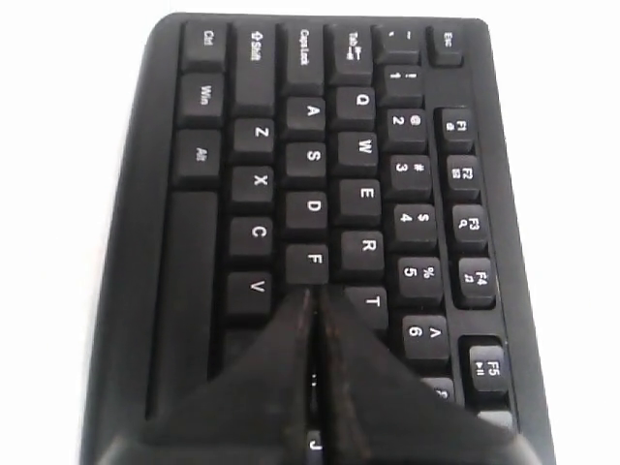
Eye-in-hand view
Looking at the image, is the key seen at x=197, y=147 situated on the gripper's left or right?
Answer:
left
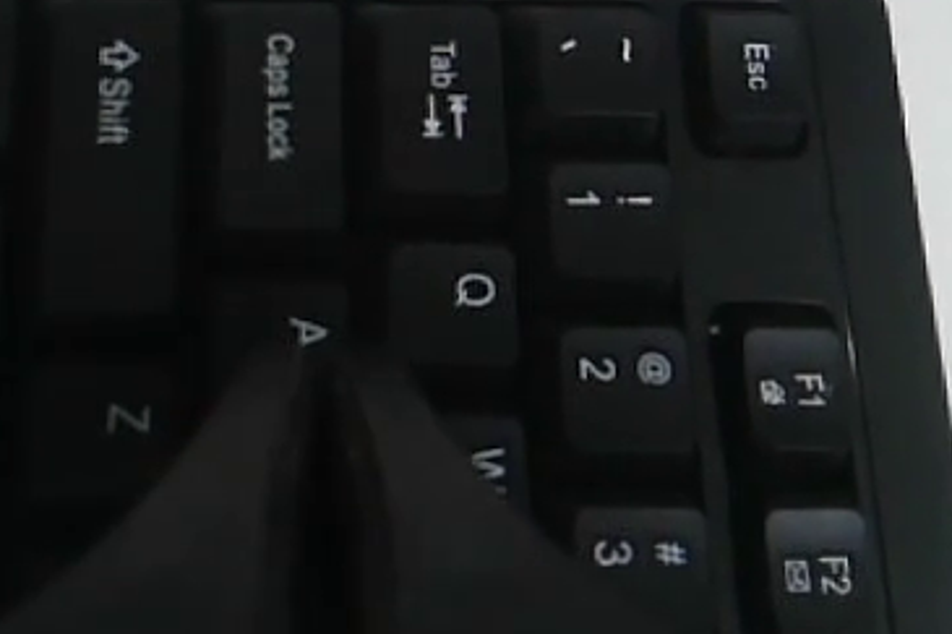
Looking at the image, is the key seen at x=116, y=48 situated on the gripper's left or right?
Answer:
left
